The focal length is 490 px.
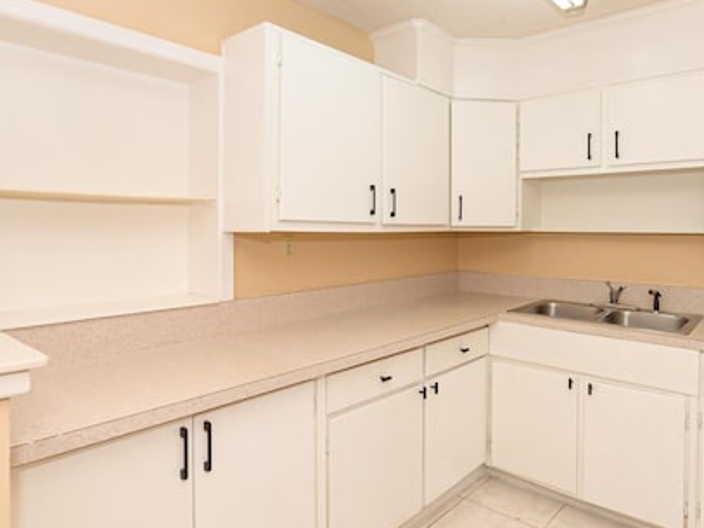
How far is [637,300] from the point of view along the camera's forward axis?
270 centimetres

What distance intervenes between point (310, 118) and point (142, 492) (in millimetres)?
1419

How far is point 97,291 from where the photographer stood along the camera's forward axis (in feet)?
6.37

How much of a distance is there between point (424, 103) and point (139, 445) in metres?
2.06

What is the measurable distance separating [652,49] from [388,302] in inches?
75.3

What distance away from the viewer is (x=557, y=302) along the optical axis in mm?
2919

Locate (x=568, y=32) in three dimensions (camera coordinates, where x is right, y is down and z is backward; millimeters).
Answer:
(1196, -1282, -2600)

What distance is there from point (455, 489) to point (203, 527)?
4.65ft

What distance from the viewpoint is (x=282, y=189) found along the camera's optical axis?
1.95 metres

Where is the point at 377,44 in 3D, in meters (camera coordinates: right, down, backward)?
(0.15, -1.25, -2.74)

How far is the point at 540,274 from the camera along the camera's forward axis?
308 centimetres

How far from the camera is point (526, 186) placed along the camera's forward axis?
9.46ft

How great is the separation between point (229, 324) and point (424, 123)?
144cm

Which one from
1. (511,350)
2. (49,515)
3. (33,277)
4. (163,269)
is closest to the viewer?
(49,515)

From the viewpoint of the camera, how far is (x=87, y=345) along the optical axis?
1759 millimetres

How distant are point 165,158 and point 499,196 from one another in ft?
5.88

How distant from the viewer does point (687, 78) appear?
220 cm

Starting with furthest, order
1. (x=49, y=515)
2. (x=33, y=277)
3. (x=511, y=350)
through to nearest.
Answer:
(x=511, y=350)
(x=33, y=277)
(x=49, y=515)

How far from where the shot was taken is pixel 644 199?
2641 millimetres

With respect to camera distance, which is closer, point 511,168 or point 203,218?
point 203,218

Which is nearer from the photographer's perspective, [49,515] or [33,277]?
[49,515]

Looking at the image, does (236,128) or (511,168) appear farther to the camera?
(511,168)

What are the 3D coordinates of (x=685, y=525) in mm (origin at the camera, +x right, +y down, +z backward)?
(1401, 1090, -2043)
